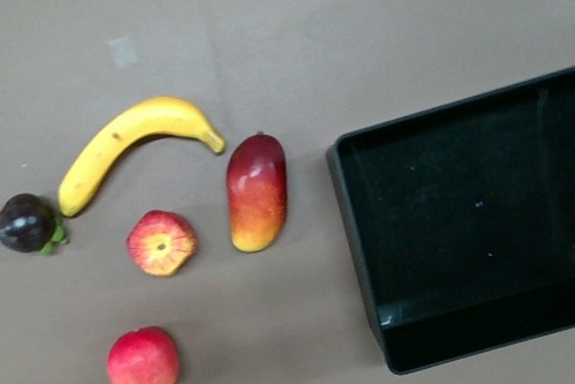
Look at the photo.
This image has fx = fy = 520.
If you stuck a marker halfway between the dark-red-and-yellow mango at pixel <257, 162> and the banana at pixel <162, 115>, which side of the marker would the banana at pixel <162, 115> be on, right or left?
left

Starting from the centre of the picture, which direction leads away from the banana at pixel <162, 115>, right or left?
right

